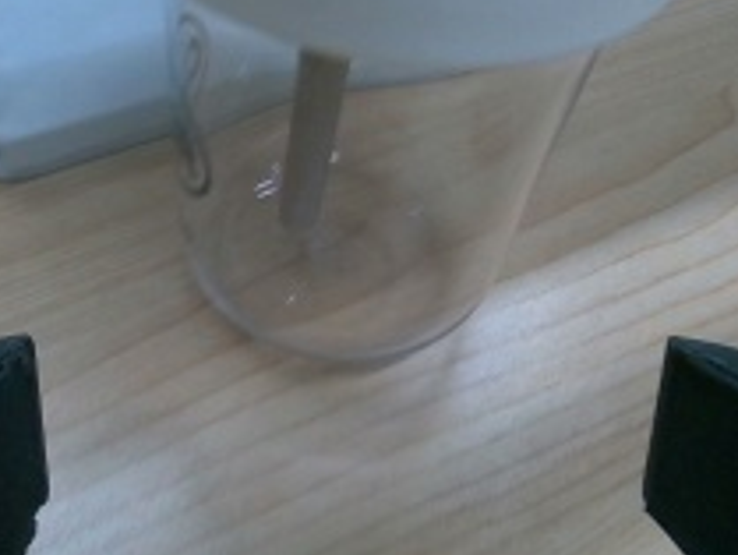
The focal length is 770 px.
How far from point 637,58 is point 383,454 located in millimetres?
169

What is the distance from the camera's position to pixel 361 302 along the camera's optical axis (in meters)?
0.182

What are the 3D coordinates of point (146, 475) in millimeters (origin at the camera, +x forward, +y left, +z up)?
(146, 44, -39)

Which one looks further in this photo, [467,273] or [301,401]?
[467,273]

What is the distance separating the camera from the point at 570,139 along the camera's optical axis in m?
0.232

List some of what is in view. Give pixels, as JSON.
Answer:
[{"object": "jar", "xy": [369, 174]}]

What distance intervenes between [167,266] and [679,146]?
15.2cm

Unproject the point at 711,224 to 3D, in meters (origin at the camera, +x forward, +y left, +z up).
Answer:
(0.218, -0.090, 0.013)

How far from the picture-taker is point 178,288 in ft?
0.576

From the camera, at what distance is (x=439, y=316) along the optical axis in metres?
0.183

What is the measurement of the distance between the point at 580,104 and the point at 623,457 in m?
0.117

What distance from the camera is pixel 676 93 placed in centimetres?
25.3

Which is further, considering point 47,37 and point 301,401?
point 47,37

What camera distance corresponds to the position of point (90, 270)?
0.573 feet

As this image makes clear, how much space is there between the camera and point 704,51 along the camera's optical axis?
0.270 meters

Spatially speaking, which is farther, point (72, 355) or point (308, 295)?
point (308, 295)

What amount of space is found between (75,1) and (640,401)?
18.0cm

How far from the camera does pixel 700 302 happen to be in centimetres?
19.9
